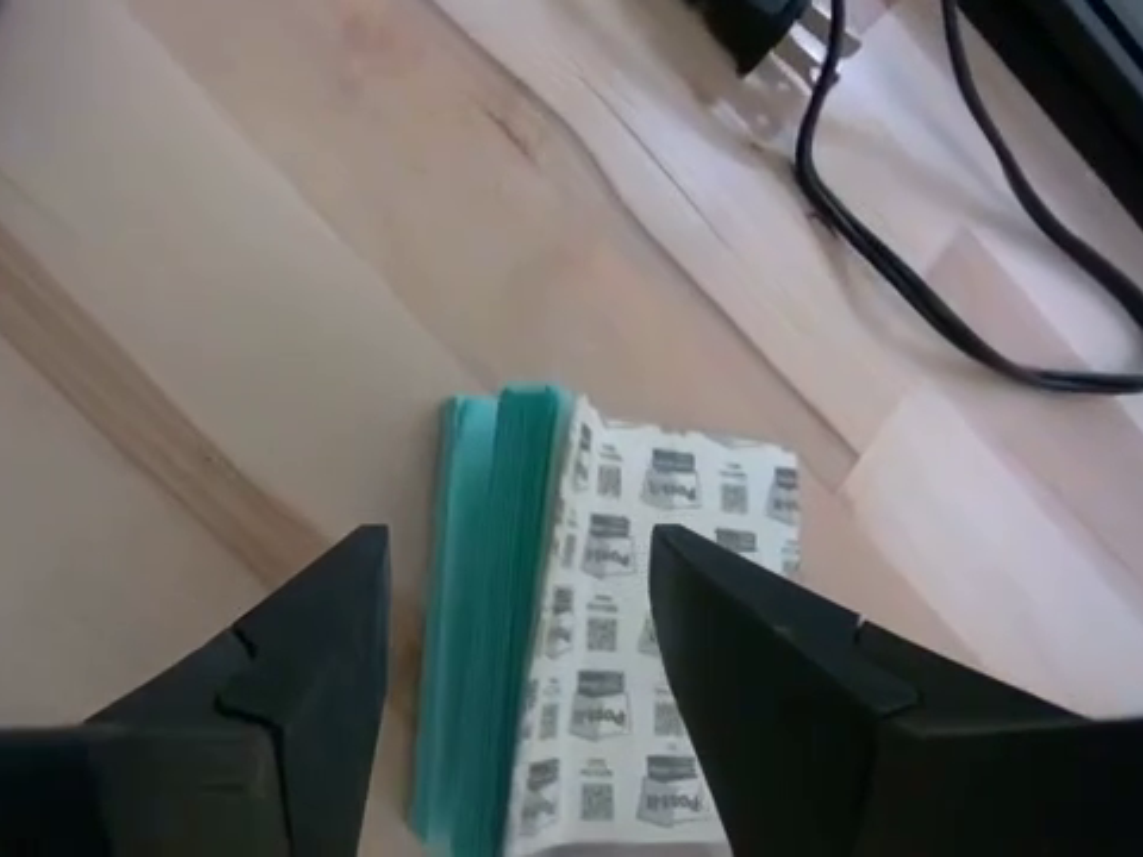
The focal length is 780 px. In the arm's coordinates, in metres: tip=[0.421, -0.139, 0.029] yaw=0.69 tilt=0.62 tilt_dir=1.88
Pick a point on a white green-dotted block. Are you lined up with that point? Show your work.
White green-dotted block: at (625, 593)
Spot straight below the gripper: (491, 558)
Offset right in the image ≈ 0.028 m
Offset up in the image ≈ -0.007 m
Image right, in the arm's axes = (cos(yaw), sin(yaw)) = (cos(0.69), sin(0.69)) = (0.771, 0.637)
Image up, in the arm's axes = (-sin(yaw), cos(yaw)) = (-0.637, 0.771)
Move = offset right × image right + offset up × image up = 0.028 × (0.771, 0.637) + (-0.007) × (-0.637, 0.771) = (0.026, 0.012) m
Goal = tip + move = (0.421, -0.139) + (0.026, 0.012) = (0.447, -0.127) m
Length of the move = √(0.026² + 0.012²) = 0.029 m
Lined up (within 0.02 m)? 0.029 ≥ 0.02, so no
